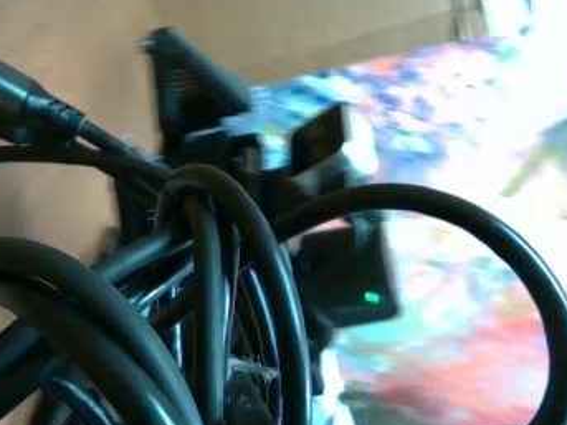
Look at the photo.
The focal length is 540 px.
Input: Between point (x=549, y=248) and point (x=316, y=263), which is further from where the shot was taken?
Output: point (x=549, y=248)
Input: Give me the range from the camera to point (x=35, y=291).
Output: 7.9 cm
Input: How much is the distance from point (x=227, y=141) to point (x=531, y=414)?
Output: 151.4 cm
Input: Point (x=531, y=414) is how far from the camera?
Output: 155.1 cm
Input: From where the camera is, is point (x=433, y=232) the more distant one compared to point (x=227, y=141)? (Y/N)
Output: Y
